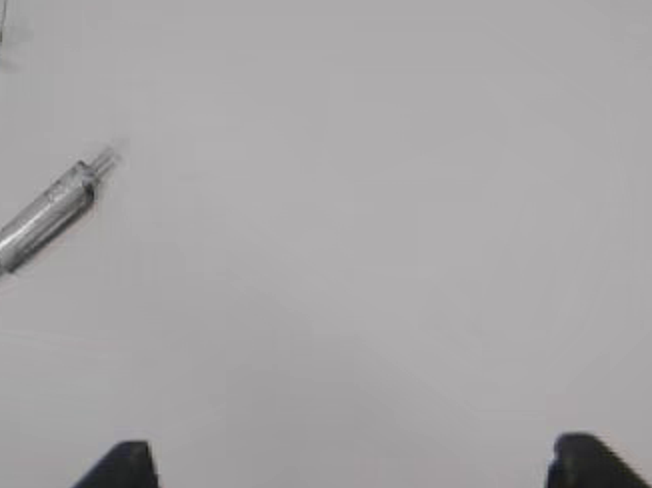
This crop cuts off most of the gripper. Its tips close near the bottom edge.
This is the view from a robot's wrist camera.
[request] Is the separation between the pen at [71, 197] and the tool tip below 12 cm?
[reply] No.
